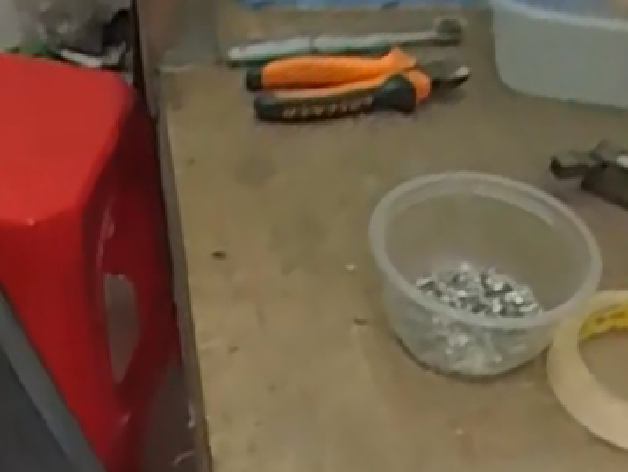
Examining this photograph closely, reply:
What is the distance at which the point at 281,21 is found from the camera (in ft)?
2.476

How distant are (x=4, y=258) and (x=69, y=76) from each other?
307mm

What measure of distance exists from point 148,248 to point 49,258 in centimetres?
35.6

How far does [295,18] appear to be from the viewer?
75.1 cm

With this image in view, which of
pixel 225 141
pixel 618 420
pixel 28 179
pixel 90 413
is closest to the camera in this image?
pixel 618 420

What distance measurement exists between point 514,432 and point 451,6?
1.282 feet

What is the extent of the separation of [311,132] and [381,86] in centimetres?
5.6

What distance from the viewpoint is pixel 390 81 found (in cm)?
70.5

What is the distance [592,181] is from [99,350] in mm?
698

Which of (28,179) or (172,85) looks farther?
(28,179)

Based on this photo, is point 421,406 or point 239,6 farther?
point 239,6

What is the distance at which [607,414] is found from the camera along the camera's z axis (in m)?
0.518

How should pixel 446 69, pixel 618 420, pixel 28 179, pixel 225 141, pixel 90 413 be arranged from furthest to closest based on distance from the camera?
pixel 90 413 → pixel 28 179 → pixel 446 69 → pixel 225 141 → pixel 618 420

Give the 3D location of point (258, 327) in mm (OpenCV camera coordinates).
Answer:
(-29, 48, 568)

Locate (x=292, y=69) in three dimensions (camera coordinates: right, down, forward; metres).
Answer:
(-0.015, -0.111, 0.726)

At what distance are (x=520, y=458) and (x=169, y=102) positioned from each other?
12.70 inches

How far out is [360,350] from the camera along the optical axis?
56.1cm

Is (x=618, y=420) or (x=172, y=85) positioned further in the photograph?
(x=172, y=85)

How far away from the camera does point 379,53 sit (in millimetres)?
740

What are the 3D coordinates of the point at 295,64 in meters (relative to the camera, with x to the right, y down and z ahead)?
(-0.012, -0.115, 0.728)

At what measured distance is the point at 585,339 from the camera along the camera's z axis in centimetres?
57.6

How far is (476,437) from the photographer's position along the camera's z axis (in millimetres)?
524

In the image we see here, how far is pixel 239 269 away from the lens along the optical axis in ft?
1.949
